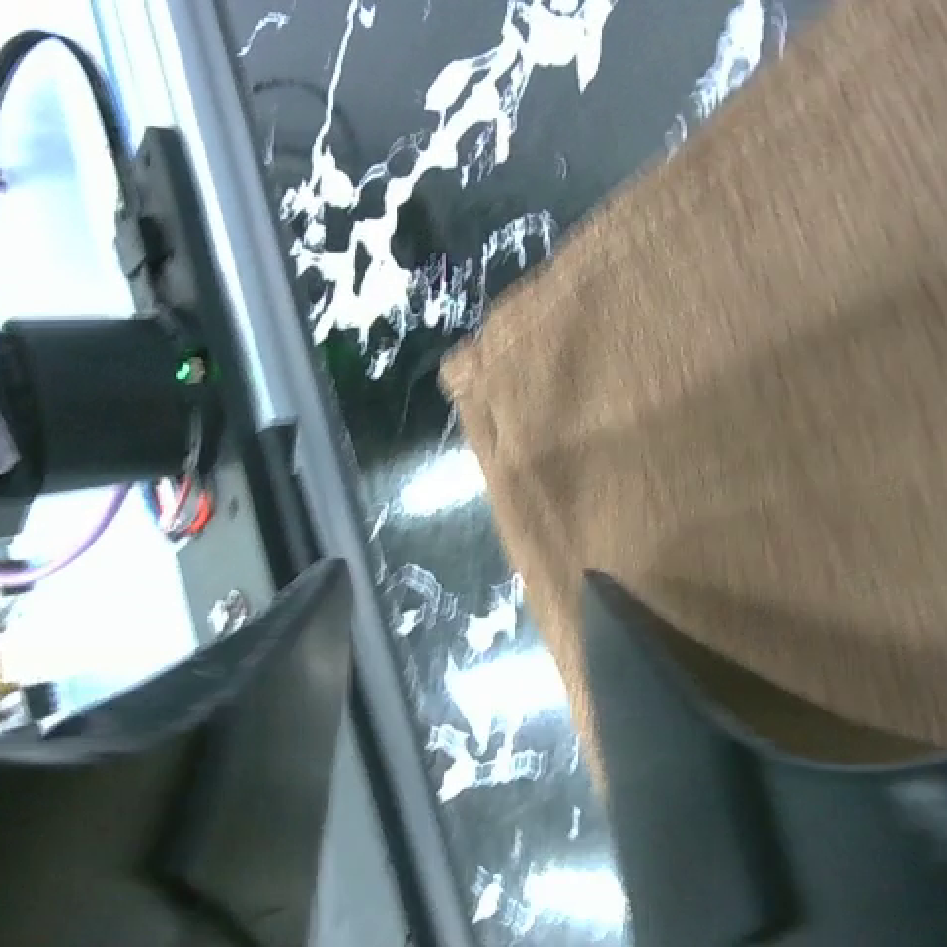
<question>Gripper needs to go left or right to reach the olive-brown soft cloth napkin located at column 786, row 395? Tell me briefly.</question>
<answer>Going by the photo, right.</answer>
<question>By how much should the gripper move forward to bring its tips level with the olive-brown soft cloth napkin located at column 786, row 395 in centimetres? Tell me briefly.</question>
<answer>0.9 centimeters more.</answer>
